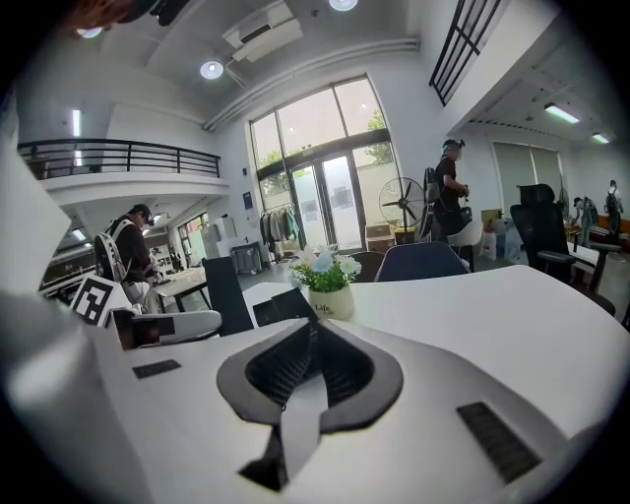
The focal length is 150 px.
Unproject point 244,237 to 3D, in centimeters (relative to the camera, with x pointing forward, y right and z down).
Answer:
(416.1, -209.1, -28.9)

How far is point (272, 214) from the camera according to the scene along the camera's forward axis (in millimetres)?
3468

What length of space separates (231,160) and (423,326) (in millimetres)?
5246

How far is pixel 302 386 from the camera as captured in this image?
0.600 feet

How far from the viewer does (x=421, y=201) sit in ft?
6.575

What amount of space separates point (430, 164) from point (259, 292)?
345.9 centimetres

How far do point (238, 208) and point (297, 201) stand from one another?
1825 millimetres

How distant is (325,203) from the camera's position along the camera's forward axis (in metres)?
3.445

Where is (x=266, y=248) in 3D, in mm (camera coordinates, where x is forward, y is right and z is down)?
(3915, -1326, 29)

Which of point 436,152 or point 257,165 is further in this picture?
point 257,165

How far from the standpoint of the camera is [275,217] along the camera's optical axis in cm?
340.8

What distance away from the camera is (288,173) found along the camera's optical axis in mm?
3536

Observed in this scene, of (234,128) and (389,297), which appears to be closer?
(389,297)

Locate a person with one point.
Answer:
(447, 187)

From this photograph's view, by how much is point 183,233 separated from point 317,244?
239.98 inches

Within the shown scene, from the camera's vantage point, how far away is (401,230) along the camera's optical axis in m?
2.569

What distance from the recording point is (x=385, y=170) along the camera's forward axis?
2.832m
